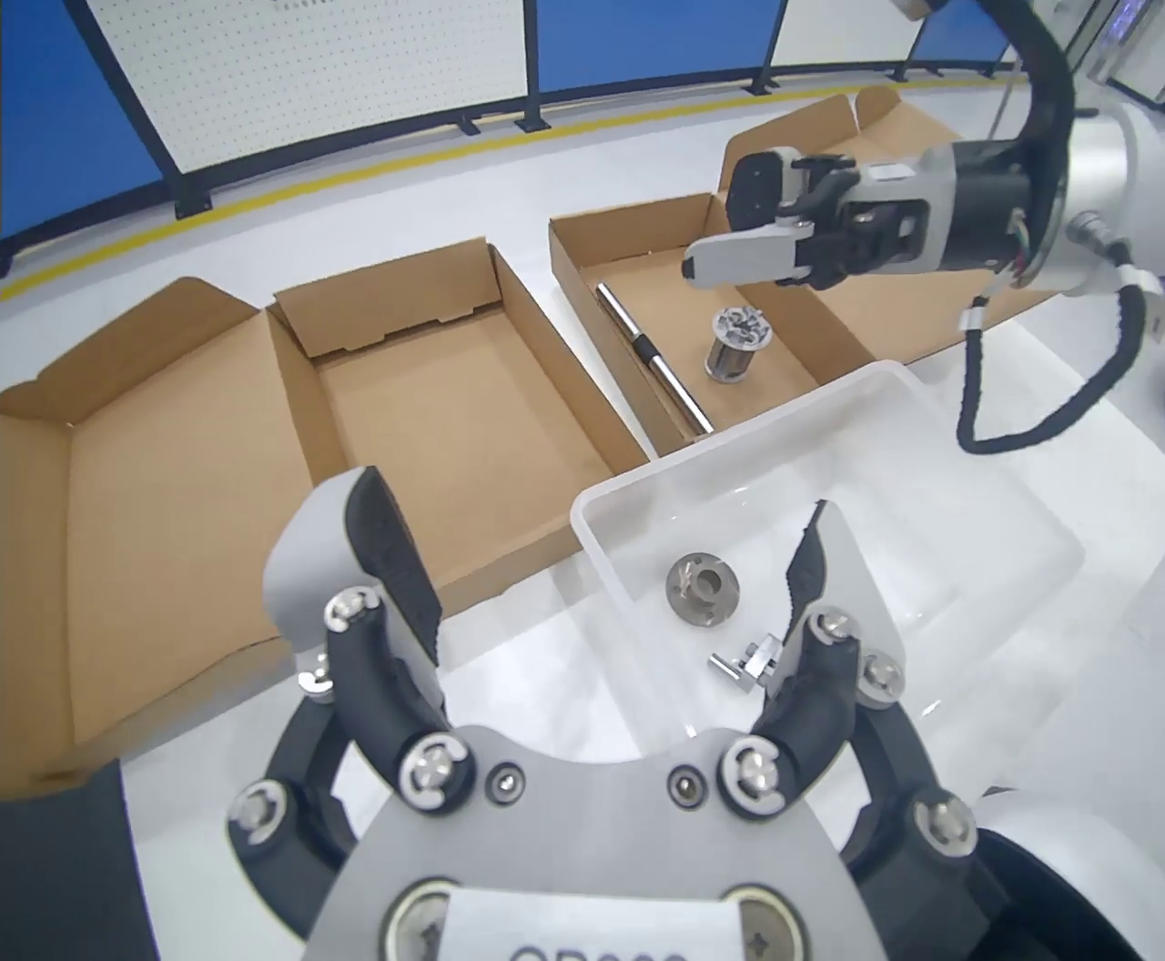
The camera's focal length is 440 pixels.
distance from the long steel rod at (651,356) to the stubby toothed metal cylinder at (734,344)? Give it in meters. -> 0.080 meters
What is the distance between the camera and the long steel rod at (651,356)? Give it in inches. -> 17.0 inches
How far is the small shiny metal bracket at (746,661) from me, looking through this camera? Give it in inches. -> 12.0 inches
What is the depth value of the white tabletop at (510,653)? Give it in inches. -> 12.1 inches
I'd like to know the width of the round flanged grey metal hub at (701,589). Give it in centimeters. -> 5.5 centimeters
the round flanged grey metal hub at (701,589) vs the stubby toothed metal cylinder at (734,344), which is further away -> The stubby toothed metal cylinder
